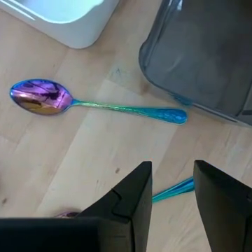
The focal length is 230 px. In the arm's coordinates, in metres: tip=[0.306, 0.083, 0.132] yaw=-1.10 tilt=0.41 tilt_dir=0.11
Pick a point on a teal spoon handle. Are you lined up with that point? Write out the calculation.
Teal spoon handle: at (171, 190)
Where the gripper would land: (140, 151)
Gap right in the image ≈ 0.034 m
Gap up in the image ≈ -0.044 m
Image right, in the arm's axes = (cos(yaw), sin(yaw)) = (cos(-1.10), sin(-1.10)) = (0.454, -0.891)
Image up, in the arm's axes = (-sin(yaw), cos(yaw)) = (0.891, 0.454)
Move = gap right · image right + gap up · image up = 0.034 · (0.454, -0.891) + (-0.044) · (0.891, 0.454) = (-0.024, -0.050) m
Goal = tip + move = (0.306, 0.083) + (-0.024, -0.050) = (0.282, 0.033) m
Distance to move = √((-0.024)² + (-0.050)²) = 0.055 m
Lined up (within 0.02 m)? 0.055 ≥ 0.02, so no
